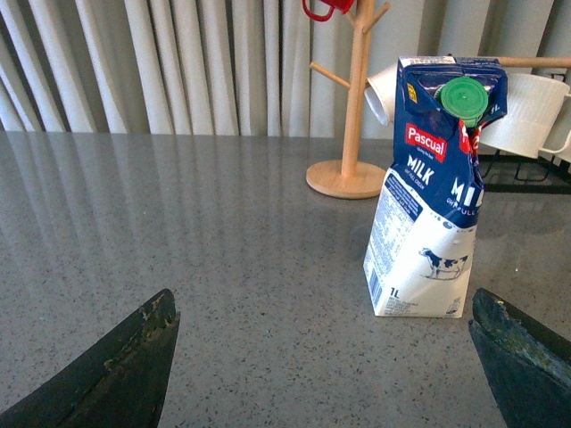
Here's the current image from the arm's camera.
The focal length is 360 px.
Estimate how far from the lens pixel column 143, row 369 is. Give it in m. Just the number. 0.079
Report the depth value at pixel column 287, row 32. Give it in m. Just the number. 0.636
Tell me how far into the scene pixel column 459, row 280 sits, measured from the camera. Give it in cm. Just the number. 26.5
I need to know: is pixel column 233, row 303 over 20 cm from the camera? Yep
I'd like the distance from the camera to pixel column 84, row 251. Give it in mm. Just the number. 376
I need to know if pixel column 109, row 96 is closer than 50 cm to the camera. Nope
